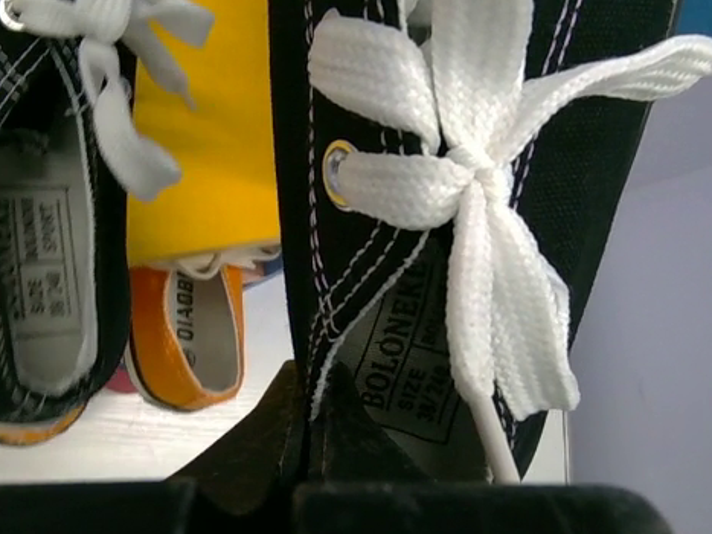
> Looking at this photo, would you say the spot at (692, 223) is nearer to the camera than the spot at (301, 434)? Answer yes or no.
No
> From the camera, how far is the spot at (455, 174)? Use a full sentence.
The distance between the lens and the spot at (455, 174) is 89 mm.
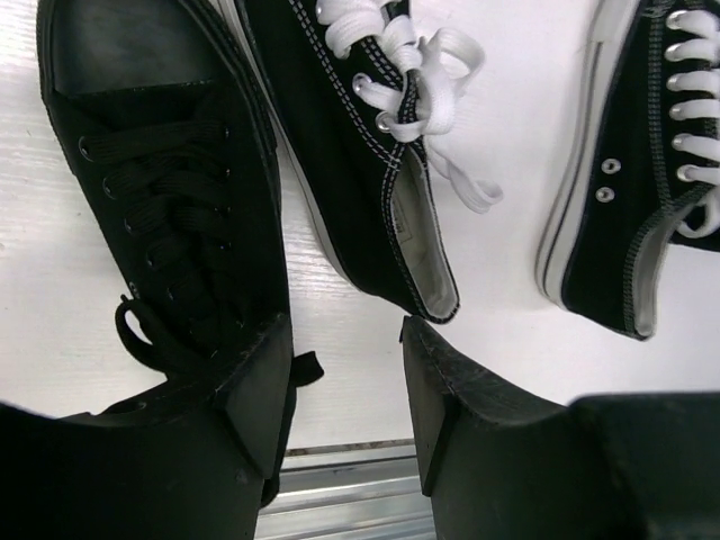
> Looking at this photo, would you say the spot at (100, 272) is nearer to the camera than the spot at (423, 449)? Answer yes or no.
No
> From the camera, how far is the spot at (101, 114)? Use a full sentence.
The distance between the lens and the spot at (101, 114) is 167 mm.
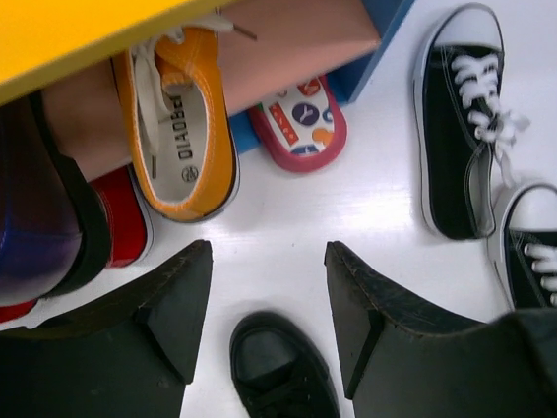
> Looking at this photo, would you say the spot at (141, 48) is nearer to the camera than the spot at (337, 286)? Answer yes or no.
No
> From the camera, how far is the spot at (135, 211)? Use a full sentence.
The distance between the lens and the spot at (135, 211) is 368 mm.
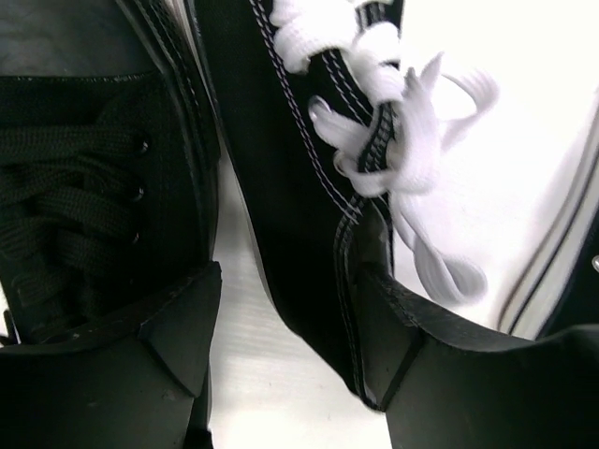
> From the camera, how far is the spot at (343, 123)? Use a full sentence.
The distance between the lens and the spot at (343, 123) is 109 mm.
